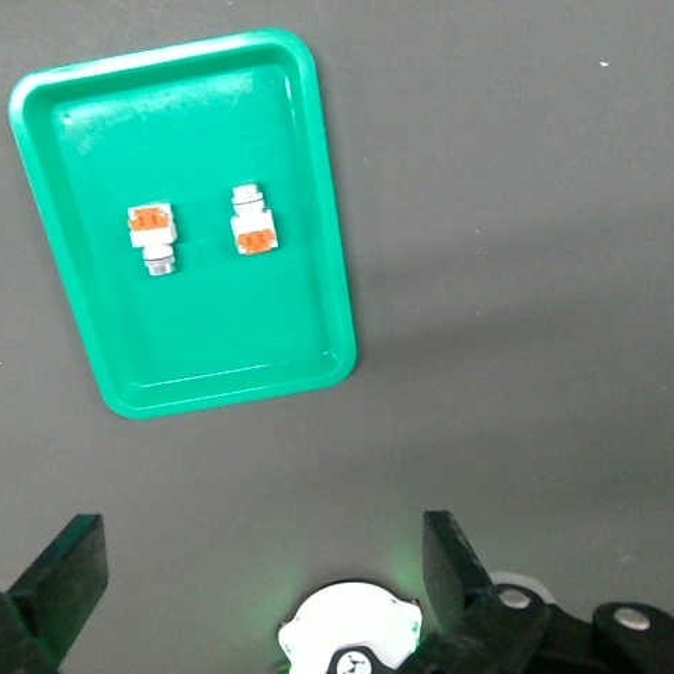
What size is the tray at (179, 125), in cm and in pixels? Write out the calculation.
True size ≈ 33.0 cm
Opposite edges: (154, 51), (221, 404)
Size in the image = √((221 - 154)² + (404 - 51)²) = 359 px
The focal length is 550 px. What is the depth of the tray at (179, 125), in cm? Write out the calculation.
Depth = focal length · true size / size in the image = 550 · 33.0 / 359 = 50.6 cm
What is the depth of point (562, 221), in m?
0.539
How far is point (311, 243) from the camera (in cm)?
53.6
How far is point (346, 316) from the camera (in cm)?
53.9
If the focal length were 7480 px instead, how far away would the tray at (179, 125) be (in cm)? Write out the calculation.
Depth = focal length · true size / size in the image = 7480 · 33.0 / 359 = 687.6 cm
